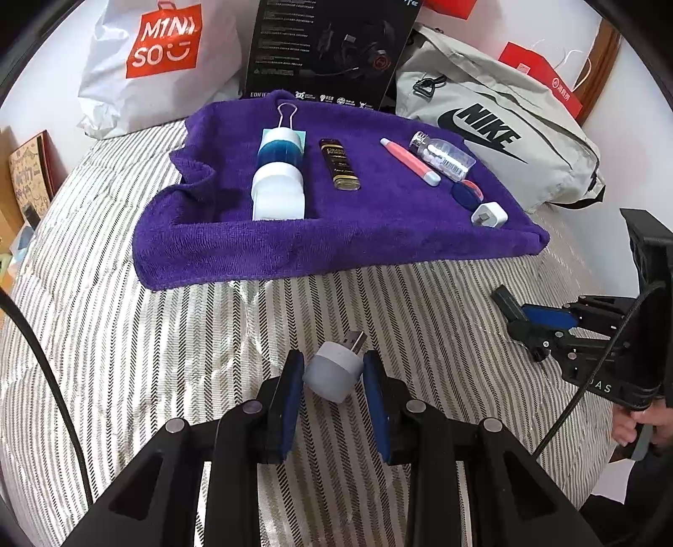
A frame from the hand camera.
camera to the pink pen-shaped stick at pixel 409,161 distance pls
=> Around 24.8 cm.
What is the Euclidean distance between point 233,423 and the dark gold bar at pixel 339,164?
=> About 20.8 cm, straight-line.
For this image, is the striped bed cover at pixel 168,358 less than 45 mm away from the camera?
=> nope
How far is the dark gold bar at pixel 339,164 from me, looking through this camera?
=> Looks like 20.6 cm.
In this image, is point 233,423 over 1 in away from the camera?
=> yep
